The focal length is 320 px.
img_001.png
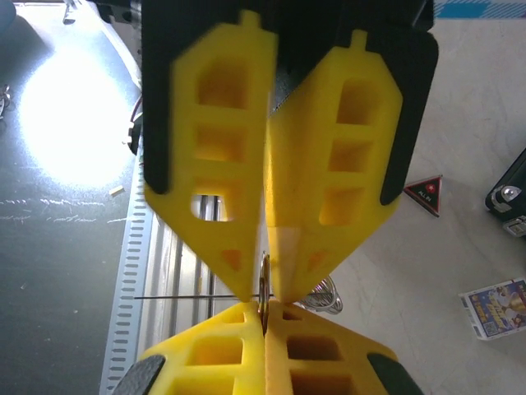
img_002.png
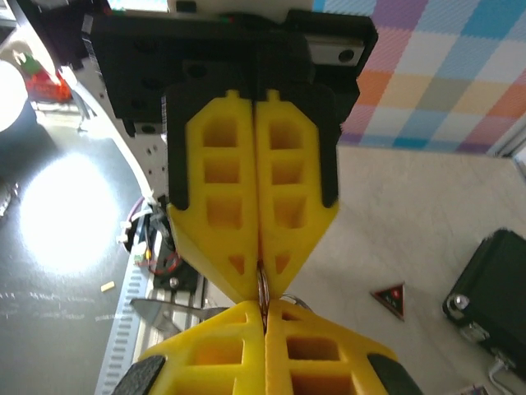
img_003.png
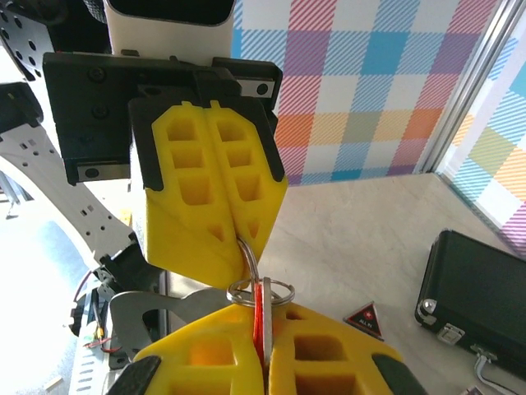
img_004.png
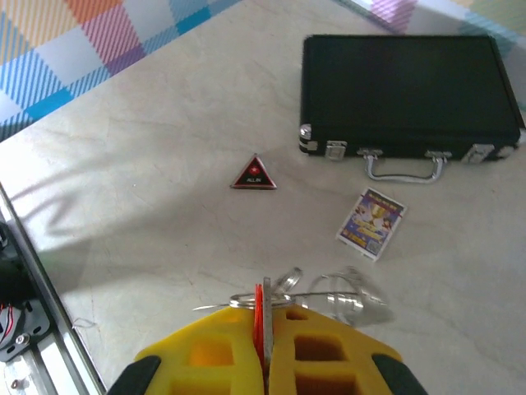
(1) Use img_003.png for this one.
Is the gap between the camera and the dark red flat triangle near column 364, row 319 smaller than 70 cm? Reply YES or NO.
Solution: YES
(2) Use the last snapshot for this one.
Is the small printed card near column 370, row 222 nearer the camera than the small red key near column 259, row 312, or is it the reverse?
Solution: the small red key
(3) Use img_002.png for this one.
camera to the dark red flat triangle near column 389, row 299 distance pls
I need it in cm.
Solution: 54.8 cm
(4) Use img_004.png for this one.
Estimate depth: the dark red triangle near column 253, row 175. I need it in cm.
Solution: 48.9 cm
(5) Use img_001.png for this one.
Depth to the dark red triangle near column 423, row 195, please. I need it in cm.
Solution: 48.7 cm
